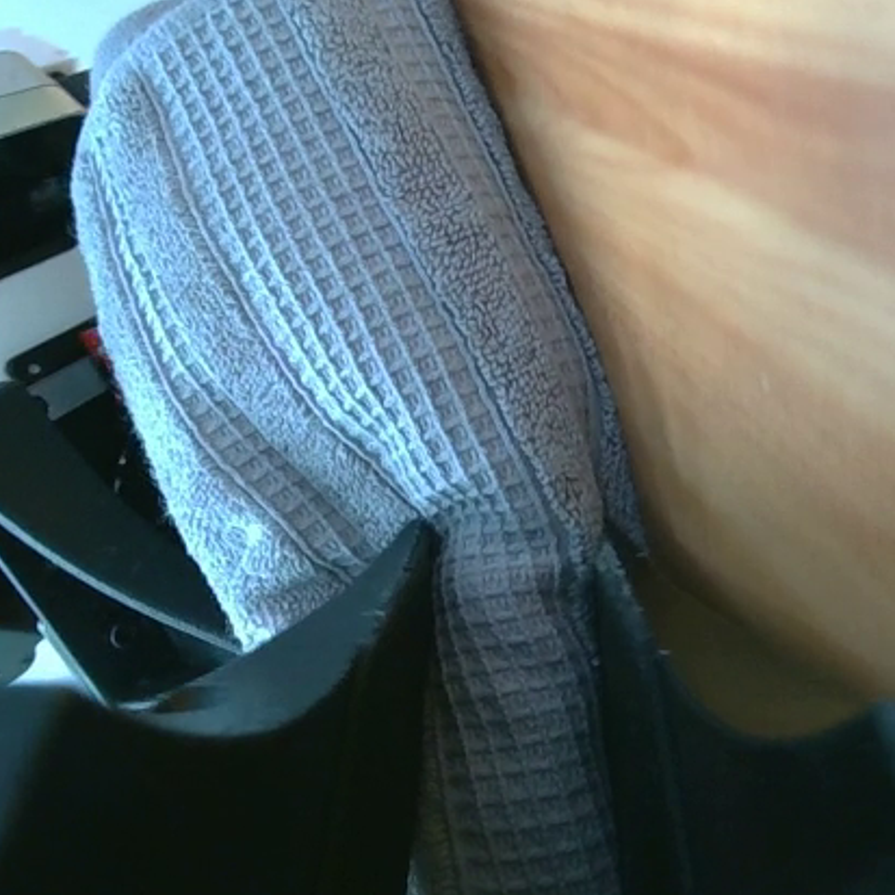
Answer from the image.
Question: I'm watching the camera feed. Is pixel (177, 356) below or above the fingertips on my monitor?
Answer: Pixel (177, 356) appears above the fingertips in the 2D image.

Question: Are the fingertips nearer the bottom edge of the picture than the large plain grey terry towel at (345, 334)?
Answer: Yes.

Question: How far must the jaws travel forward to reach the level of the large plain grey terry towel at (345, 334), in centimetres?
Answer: Still 1.7 cm.

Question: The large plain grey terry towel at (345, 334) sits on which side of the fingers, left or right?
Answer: Left, I think.

